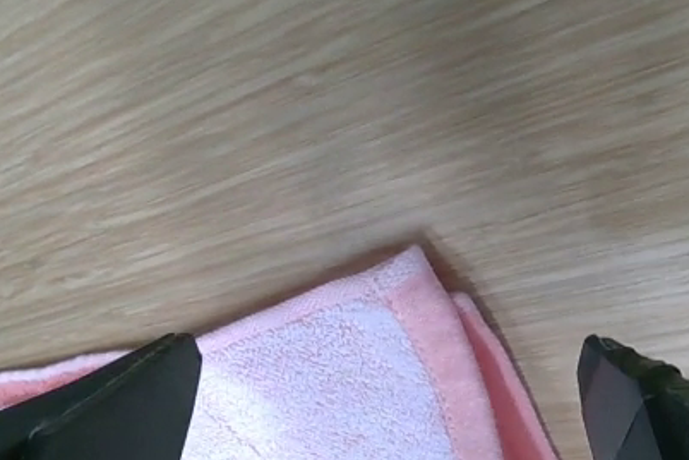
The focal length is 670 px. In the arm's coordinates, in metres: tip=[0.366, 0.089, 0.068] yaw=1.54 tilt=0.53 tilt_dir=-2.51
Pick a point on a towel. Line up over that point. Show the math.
Towel: pixel (369, 455)
Where the gripper would land: (450, 256)
Offset right in the picture ≈ -0.026 m
Offset up in the picture ≈ -0.081 m
Picture right, in the arm's axes = (cos(yaw), sin(yaw)) = (cos(1.54), sin(1.54)) = (0.031, 1.000)
Picture up, in the arm's axes = (-sin(yaw), cos(yaw)) = (-1.000, 0.031)
Move = offset right * picture right + offset up * picture up = -0.026 * (0.031, 1.000) + (-0.081) * (-1.000, 0.031) = (0.080, -0.029) m
New position = tip + move = (0.366, 0.089) + (0.080, -0.029) = (0.446, 0.060) m
Distance to move = sqrt(0.080^2 + (-0.029)^2) = 0.085 m
Lined up before the move (within 0.02 m)? 0.085 >= 0.02, so no
